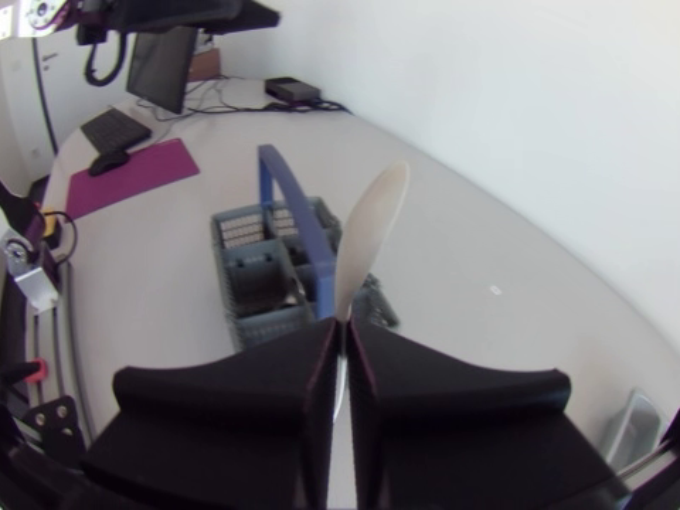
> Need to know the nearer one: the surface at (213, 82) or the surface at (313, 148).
the surface at (313, 148)
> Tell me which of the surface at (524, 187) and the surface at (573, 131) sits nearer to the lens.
the surface at (573, 131)
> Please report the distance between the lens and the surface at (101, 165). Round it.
0.63 m
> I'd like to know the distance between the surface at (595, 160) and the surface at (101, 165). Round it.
1.14 m
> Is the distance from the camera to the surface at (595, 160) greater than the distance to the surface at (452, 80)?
no
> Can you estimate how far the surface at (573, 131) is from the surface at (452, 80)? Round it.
0.33 m
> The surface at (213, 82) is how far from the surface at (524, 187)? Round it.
1.37 m
